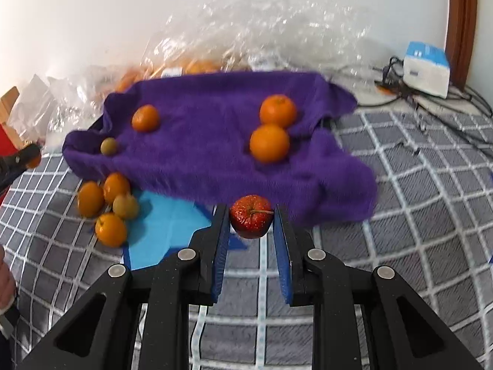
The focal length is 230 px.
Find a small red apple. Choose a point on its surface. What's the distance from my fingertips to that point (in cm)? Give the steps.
Where the fingertips would meet: pixel (253, 215), depth ≈ 12.9 cm
Small red apple: pixel (251, 216), depth ≈ 10.8 cm
Forward = object depth - fingertip depth = 10.8 - 12.9 = -2.1 cm
Right of the fingertips ≈ -0.1 cm
Down from the fingertips ≈ -0.5 cm
Distance = sqrt(forward^2 + right^2 + down^2) = sqrt((-2.1)^2 + (-0.1)^2 + (-0.5)^2) = 2.2 cm
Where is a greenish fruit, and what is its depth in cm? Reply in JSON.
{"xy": [109, 145], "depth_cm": 26.8}
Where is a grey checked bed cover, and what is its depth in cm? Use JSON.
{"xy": [415, 197], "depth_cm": 16.9}
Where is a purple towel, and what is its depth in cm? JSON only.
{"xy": [217, 137], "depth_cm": 27.3}
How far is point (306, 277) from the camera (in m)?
0.068
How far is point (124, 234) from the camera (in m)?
0.180
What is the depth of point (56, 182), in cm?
26.0
